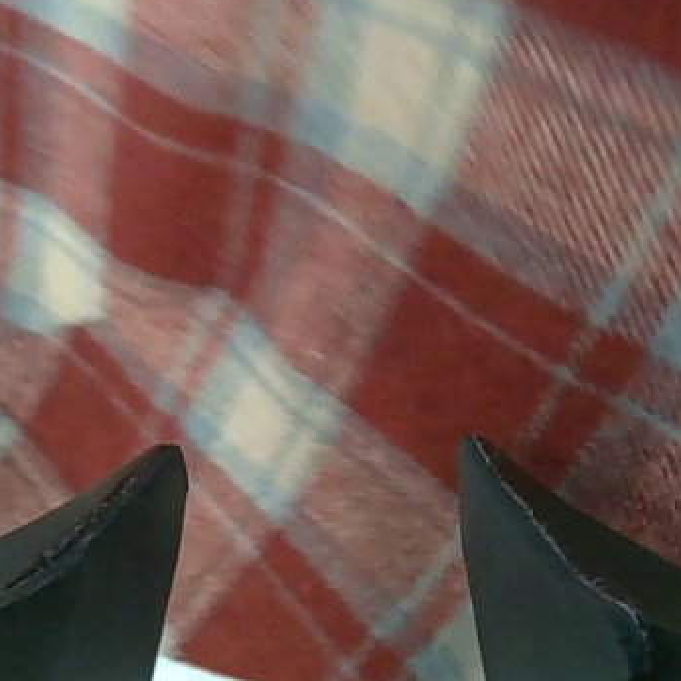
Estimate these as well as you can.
- the cloth near (218, 168) forward separation from the jaw tips along the approach axis (metres): 0.071
- the cloth near (218, 168) side-to-side offset relative to the gripper (metres; positive means right): -0.025
